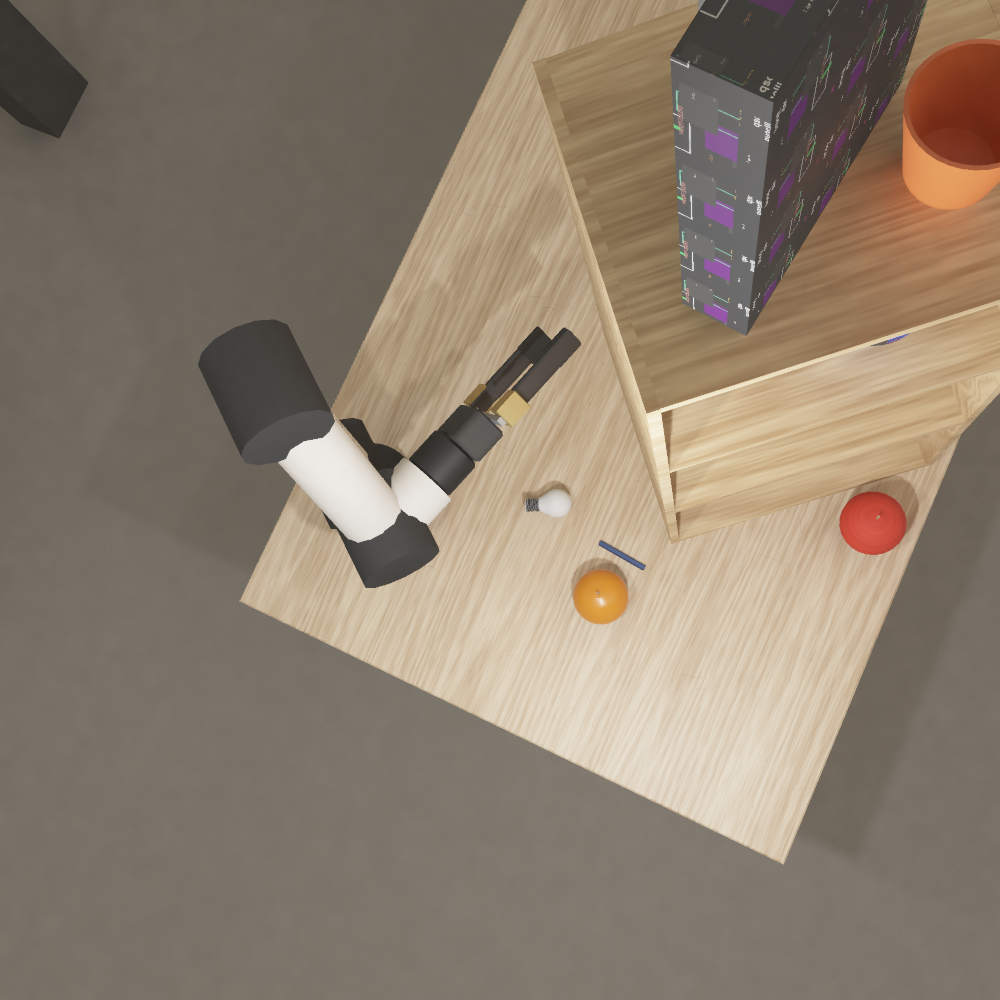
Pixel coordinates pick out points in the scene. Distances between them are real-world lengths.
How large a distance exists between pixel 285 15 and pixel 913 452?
189.6 centimetres

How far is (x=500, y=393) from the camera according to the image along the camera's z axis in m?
1.18

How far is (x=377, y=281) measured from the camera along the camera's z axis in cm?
230.2

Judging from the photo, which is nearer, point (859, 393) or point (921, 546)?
point (859, 393)

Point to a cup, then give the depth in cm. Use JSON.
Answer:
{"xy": [953, 125], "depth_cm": 69.6}

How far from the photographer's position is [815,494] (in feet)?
4.03

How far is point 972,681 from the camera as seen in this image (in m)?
1.94

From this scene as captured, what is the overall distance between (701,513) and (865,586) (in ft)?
0.65

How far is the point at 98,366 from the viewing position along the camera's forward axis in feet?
7.83

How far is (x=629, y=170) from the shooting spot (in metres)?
0.74

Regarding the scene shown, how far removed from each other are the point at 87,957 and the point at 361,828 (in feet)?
2.02

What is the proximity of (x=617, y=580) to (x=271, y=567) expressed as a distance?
435 mm

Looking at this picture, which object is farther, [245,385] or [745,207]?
[245,385]

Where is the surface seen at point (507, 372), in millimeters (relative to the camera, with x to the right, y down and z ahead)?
(8, -140, 1182)

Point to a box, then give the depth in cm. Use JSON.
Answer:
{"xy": [772, 132], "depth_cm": 45.8}

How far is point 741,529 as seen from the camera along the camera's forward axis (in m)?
1.25

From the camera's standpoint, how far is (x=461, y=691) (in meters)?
1.27

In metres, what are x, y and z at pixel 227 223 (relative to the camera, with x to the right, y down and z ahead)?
(-0.604, -0.613, 2.395)

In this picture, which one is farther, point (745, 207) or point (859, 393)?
point (859, 393)
